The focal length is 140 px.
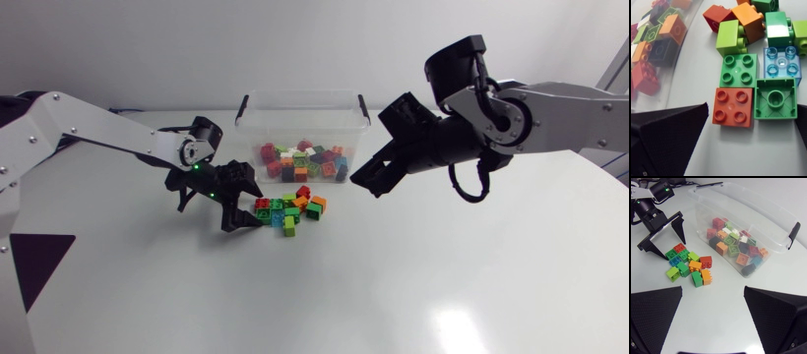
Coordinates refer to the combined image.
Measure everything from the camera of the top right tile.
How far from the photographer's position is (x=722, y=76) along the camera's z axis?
0.385ft

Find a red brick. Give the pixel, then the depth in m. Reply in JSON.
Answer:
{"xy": [733, 105], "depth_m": 0.109}

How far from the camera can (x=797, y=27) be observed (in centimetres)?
9.4

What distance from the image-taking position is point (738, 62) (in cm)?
11.9

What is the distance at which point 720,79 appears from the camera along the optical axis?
120 mm

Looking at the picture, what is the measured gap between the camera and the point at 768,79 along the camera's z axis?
9.8 centimetres

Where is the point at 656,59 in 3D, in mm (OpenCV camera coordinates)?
(-69, -28, 138)

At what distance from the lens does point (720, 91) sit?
4.51 inches

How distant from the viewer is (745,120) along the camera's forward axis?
0.10 metres

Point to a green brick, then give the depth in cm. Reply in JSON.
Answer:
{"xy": [775, 99], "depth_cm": 10.1}

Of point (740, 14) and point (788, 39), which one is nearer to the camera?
point (788, 39)

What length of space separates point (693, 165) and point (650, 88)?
0.294 ft

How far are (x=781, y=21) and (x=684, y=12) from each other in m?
0.13

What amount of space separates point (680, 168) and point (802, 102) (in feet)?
0.35

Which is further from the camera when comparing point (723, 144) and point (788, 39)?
point (723, 144)

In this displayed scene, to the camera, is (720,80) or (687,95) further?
(687,95)

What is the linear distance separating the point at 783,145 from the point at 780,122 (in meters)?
0.02

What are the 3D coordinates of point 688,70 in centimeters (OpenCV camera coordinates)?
(-3.7, -2.0, 16.3)

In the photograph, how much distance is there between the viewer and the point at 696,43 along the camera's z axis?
17.2 centimetres
